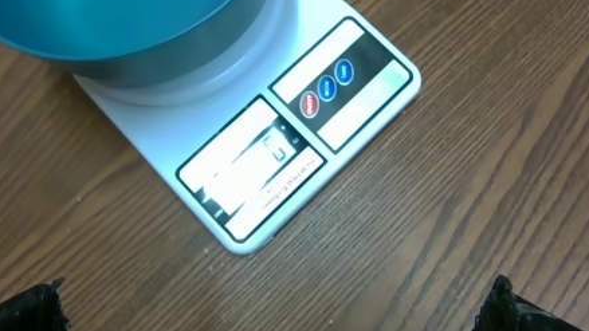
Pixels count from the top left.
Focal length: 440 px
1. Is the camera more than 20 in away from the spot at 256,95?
No.
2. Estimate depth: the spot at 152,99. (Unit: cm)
24.3 cm.
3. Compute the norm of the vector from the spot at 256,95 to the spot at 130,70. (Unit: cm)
7.9 cm.
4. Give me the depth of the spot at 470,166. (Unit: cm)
25.8 cm.
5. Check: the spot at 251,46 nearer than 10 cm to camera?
No.
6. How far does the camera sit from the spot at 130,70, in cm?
19.4 cm.
